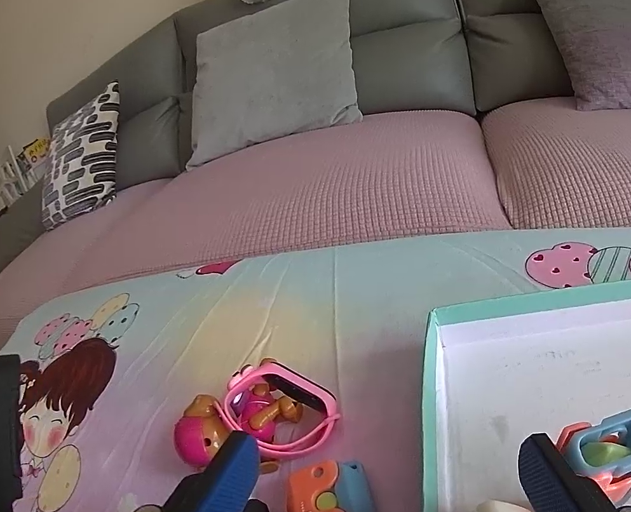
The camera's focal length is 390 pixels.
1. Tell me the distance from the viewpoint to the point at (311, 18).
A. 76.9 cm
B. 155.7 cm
A. 76.9 cm
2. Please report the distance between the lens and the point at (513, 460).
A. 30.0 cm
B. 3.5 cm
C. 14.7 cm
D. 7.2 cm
C. 14.7 cm
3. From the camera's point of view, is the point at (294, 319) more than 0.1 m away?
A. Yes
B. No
A. Yes
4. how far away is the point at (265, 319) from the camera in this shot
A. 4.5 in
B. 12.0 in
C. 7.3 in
B. 12.0 in
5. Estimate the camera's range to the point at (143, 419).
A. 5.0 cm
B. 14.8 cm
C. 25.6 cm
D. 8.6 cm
C. 25.6 cm
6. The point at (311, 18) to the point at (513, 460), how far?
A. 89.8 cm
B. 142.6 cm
A. 89.8 cm
